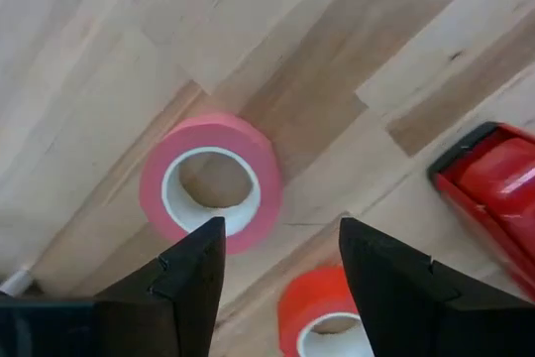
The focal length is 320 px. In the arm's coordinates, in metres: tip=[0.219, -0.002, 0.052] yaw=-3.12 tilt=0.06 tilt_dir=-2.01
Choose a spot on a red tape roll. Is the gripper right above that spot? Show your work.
Red tape roll: pixel (323, 309)
Going straight down, the gripper lands at: (275, 206)
Error right in the image ≈ 0.026 m
Error up in the image ≈ -0.058 m
Image right, in the arm's axes = (cos(yaw), sin(yaw)) = (cos(-3.12), sin(-3.12)) = (-1.000, -0.022)
Image up, in the arm's axes = (-sin(yaw), cos(yaw)) = (0.022, -1.000)
Move = error right × image right + error up × image up = 0.026 × (-1.000, -0.022) + (-0.058) × (0.022, -1.000) = (-0.027, 0.057) m
Target = tip + move = (0.219, -0.002) + (-0.027, 0.057) = (0.192, 0.055) m
Length of the move = √((-0.027)² + 0.057²) = 0.063 m
Lined up (within 0.02 m)? 0.063 ≥ 0.02, so no
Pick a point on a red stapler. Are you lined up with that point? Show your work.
Red stapler: pixel (501, 210)
Going straight down, the gripper lands at: (275, 206)
Error right in the image ≈ 0.084 m
Error up in the image ≈ 0.004 m
Image right, in the arm's axes = (cos(yaw), sin(yaw)) = (cos(-3.12), sin(-3.12)) = (-1.000, -0.022)
Image up, in the arm's axes = (-sin(yaw), cos(yaw)) = (0.022, -1.000)
Move = error right × image right + error up × image up = 0.084 × (-1.000, -0.022) + 0.004 × (0.022, -1.000) = (-0.084, -0.006) m
Target = tip + move = (0.219, -0.002) + (-0.084, -0.006) = (0.135, -0.008) m
Length of the move = √((-0.084)² + (-0.006)²) = 0.084 m
Lined up (within 0.02 m)? 0.084 ≥ 0.02, so no
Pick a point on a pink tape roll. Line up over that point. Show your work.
Pink tape roll: pixel (213, 180)
Going straight down, the gripper lands at: (275, 206)
Error right in the image ≈ -0.029 m
Error up in the image ≈ 0.004 m
Image right, in the arm's axes = (cos(yaw), sin(yaw)) = (cos(-3.12), sin(-3.12)) = (-1.000, -0.022)
Image up, in the arm's axes = (-sin(yaw), cos(yaw)) = (0.022, -1.000)
Move = error right × image right + error up × image up = -0.029 × (-1.000, -0.022) + 0.004 × (0.022, -1.000) = (0.029, -0.003) m
Target = tip + move = (0.219, -0.002) + (0.029, -0.003) = (0.248, -0.005) m
Length of the move = √(0.029² + (-0.003)²) = 0.029 m
Lined up already (within 0.02 m)? 0.029 ≥ 0.02, so no
